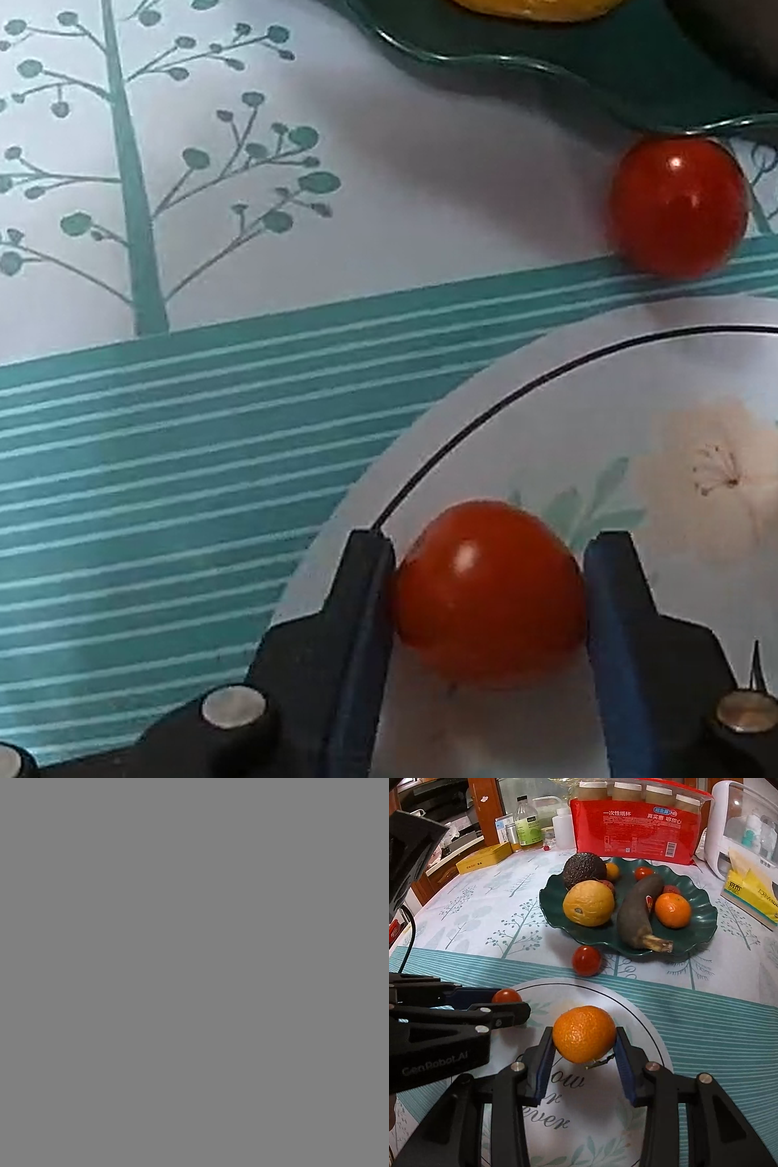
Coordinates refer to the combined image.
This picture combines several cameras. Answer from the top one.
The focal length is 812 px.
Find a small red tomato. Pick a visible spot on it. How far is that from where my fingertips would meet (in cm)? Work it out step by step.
Where the fingertips would meet: at (473, 565), depth ≈ 13.1 cm
Small red tomato: at (489, 591), depth ≈ 10.6 cm
Ahead = object depth − fingertip depth = 10.6 − 13.1 = -2.5 cm
Right of the fingertips ≈ 0.2 cm
Down from the fingertips ≈ -0.3 cm
Distance = √(ahead² + right² + down²) = √((-2.5)² + 0.2² + (-0.3)²) = 2.5 cm
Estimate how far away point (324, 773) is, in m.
0.073
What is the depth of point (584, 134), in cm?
16.8
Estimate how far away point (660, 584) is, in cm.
13.7
